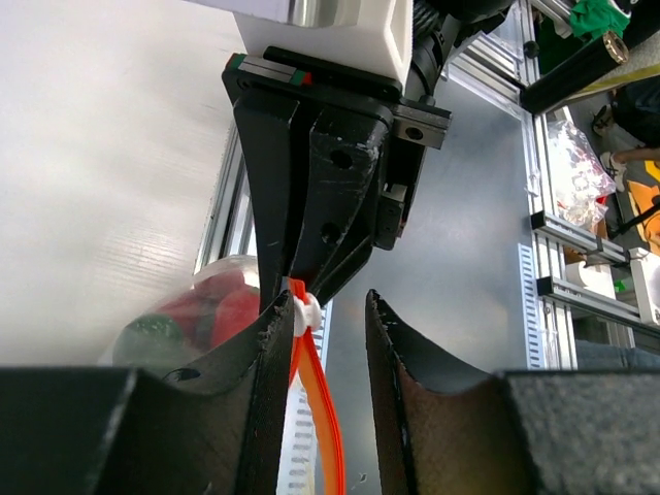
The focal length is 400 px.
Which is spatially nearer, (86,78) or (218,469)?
(218,469)

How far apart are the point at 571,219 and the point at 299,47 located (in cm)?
93.0

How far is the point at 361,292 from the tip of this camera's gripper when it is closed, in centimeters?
34.1

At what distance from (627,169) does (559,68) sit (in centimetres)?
290.7

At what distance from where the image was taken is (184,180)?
0.423 meters

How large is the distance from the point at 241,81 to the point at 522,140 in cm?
77.5

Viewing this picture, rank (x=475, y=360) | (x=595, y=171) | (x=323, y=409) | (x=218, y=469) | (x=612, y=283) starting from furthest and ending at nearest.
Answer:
1. (x=595, y=171)
2. (x=612, y=283)
3. (x=475, y=360)
4. (x=323, y=409)
5. (x=218, y=469)

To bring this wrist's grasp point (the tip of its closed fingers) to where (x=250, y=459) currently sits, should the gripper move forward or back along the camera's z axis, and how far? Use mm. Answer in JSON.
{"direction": "back", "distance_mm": 74}

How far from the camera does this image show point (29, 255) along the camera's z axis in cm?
33.6

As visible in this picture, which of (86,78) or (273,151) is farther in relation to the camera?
(86,78)

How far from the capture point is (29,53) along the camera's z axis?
0.383 meters

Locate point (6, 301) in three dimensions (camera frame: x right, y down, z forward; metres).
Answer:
(-0.261, 0.041, 0.319)

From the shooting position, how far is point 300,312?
0.530ft

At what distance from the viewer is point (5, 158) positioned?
0.348m

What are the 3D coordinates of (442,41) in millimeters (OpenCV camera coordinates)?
(50, -95, 181)

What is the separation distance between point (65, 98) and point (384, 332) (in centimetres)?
42.8

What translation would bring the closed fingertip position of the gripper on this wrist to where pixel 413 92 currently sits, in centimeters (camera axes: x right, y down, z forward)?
(3.5, -8.4, 1.9)

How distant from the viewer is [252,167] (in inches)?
5.78

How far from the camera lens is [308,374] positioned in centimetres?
16.9

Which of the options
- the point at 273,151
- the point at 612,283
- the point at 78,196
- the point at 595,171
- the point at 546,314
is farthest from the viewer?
the point at 595,171

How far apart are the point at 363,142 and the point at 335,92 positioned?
21 mm

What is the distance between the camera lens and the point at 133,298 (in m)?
0.365

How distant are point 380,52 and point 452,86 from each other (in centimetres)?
67.0

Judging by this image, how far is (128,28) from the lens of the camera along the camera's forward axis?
0.442 meters

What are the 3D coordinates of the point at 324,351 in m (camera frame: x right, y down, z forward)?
(-0.010, 0.110, 0.440)

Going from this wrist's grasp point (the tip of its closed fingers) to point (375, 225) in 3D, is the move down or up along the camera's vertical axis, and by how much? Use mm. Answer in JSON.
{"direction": "up", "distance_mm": 29}
